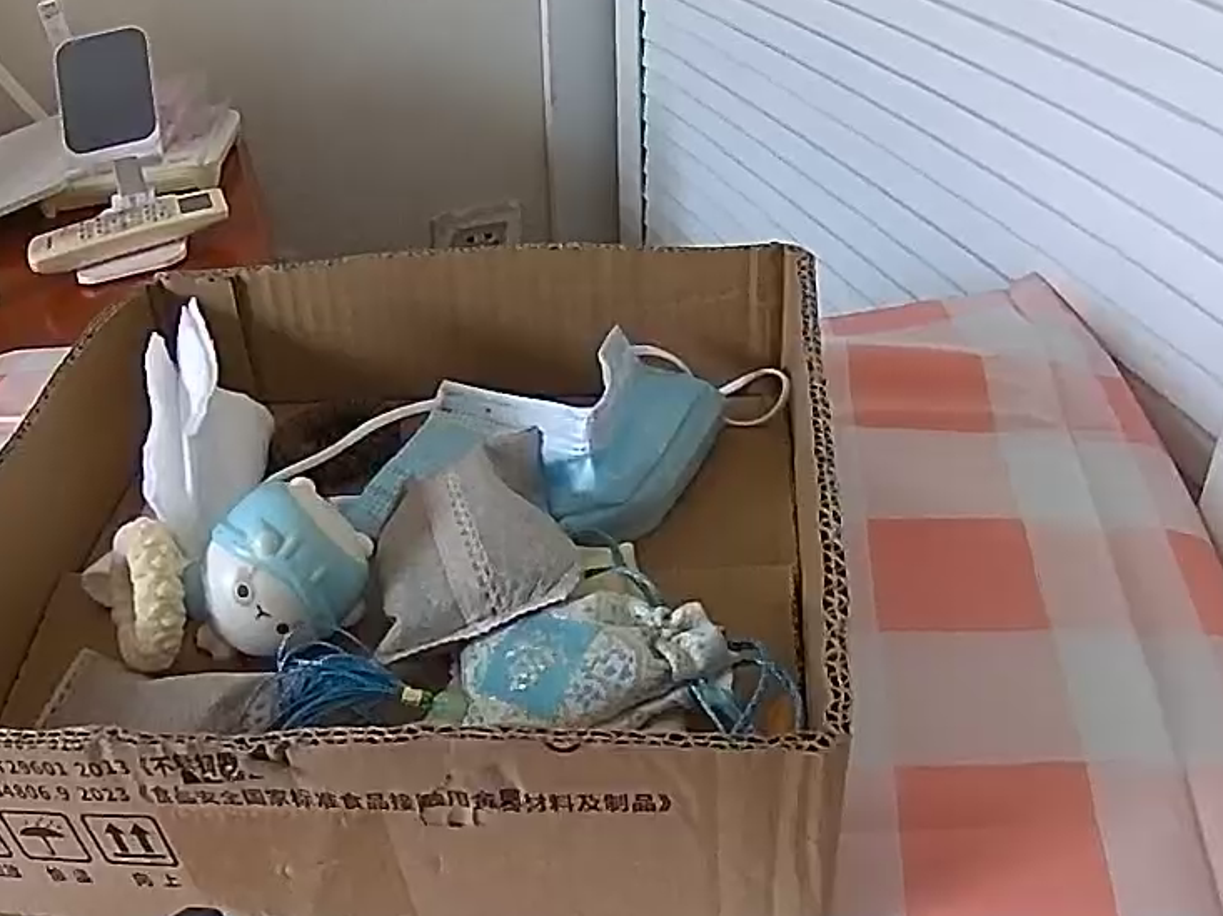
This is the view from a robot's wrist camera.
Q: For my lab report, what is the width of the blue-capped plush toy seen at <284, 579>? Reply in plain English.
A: About 4.9 cm.
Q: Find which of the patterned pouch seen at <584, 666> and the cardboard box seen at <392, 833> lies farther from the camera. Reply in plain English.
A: The patterned pouch sits farther back.
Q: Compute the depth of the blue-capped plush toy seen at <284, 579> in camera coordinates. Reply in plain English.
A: That's 33.3 cm.
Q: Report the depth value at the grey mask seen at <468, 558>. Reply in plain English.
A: About 34.6 cm from the camera.
